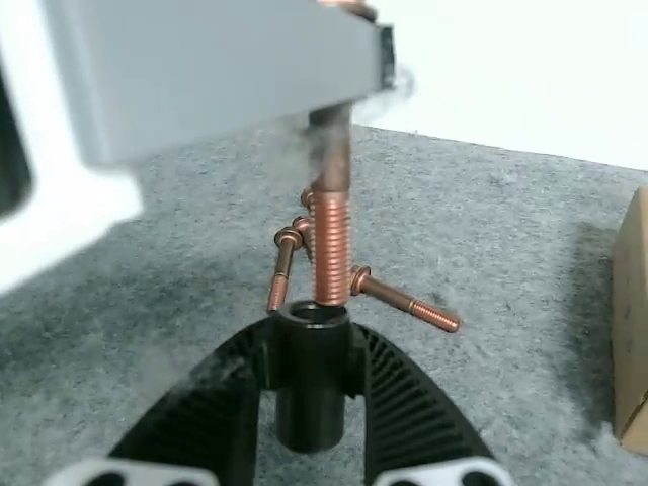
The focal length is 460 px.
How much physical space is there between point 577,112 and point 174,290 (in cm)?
36.7

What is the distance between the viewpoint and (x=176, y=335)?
10.67 inches

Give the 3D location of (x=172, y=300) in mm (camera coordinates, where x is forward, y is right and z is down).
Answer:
(296, -106, 37)

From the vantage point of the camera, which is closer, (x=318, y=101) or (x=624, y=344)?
(x=318, y=101)

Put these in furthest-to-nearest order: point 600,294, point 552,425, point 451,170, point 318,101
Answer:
point 451,170 → point 600,294 → point 552,425 → point 318,101

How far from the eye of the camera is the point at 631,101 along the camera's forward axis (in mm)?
380

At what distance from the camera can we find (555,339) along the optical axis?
25.7cm

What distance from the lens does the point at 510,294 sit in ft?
0.945

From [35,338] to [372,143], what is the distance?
33.5 centimetres

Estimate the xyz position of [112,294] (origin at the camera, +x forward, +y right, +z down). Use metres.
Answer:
(0.303, -0.148, 0.034)

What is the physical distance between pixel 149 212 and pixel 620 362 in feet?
1.147

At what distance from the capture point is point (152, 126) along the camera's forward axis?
52mm

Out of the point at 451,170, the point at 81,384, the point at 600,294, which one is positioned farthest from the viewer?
the point at 451,170

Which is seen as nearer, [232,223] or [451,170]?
[232,223]

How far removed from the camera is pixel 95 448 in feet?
0.710

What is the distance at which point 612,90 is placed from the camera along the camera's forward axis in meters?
0.382

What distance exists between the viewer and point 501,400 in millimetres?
228

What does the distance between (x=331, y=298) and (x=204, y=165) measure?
0.376 metres

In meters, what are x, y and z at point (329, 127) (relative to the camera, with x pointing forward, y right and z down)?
(0.098, -0.002, -0.025)

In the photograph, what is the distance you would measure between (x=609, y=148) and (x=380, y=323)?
288 millimetres

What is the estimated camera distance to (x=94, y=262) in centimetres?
33.2

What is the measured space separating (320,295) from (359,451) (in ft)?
0.419

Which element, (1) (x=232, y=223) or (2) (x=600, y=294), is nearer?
(2) (x=600, y=294)
